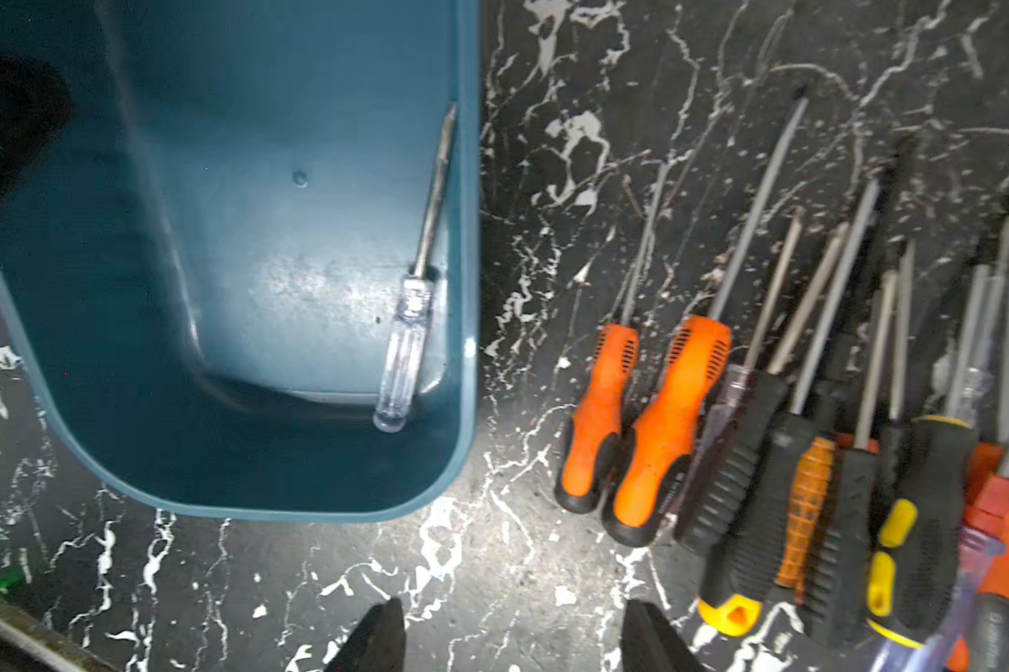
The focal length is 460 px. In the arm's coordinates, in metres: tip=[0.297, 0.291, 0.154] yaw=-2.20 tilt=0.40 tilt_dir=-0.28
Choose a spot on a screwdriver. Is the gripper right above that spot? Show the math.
Screwdriver: pixel (412, 316)
Spot straight below the gripper: (560, 445)
Error right in the picture ≈ -0.069 m
Error up in the picture ≈ 0.061 m
Picture right, in the arm's axes = (cos(yaw), sin(yaw)) = (cos(-2.20), sin(-2.20)) = (-0.589, -0.808)
Picture up, in the arm's axes = (-sin(yaw), cos(yaw)) = (0.808, -0.589)
Move = error right * picture right + error up * picture up = -0.069 * (-0.589, -0.808) + 0.061 * (0.808, -0.589) = (0.090, 0.020) m
Goal = tip + move = (0.297, 0.291) + (0.090, 0.020) = (0.387, 0.311) m
Length of the move = sqrt(0.090^2 + 0.020^2) = 0.092 m
Lined up (within 0.02 m)? 0.092 >= 0.02, so no
